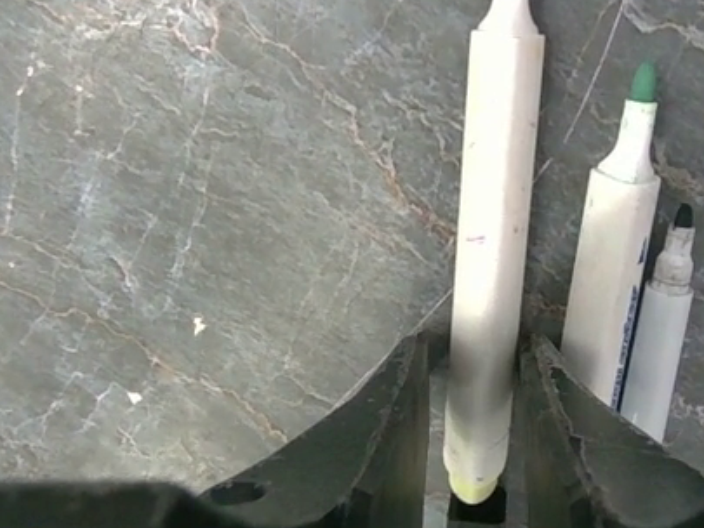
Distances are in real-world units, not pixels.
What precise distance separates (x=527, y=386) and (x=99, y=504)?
95 mm

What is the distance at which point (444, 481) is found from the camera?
163 millimetres

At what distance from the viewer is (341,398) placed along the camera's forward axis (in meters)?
0.162

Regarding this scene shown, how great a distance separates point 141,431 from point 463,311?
8.0cm

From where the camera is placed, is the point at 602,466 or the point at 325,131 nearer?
the point at 602,466

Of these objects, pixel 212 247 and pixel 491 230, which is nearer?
pixel 491 230

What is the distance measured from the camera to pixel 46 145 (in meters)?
0.156

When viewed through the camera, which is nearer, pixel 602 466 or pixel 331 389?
pixel 602 466

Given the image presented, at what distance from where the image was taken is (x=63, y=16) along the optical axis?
0.146m

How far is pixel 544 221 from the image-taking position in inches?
5.45

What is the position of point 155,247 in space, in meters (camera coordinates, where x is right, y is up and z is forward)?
(-0.038, 0.003, 0.159)

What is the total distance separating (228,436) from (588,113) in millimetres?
103

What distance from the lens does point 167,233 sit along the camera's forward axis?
0.157 meters

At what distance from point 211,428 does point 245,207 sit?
52mm

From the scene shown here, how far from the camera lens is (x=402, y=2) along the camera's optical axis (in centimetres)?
13.2

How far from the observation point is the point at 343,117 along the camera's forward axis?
0.141 m

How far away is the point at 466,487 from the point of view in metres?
0.150

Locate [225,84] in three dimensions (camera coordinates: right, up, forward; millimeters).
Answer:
(-22, 33, 144)

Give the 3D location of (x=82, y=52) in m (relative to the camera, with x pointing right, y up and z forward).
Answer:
(-0.048, 0.039, 0.148)

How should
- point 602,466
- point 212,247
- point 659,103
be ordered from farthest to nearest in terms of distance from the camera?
point 212,247, point 659,103, point 602,466

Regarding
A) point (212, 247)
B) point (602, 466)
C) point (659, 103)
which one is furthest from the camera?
point (212, 247)

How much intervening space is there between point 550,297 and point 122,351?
0.091 metres

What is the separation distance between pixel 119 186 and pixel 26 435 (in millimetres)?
65
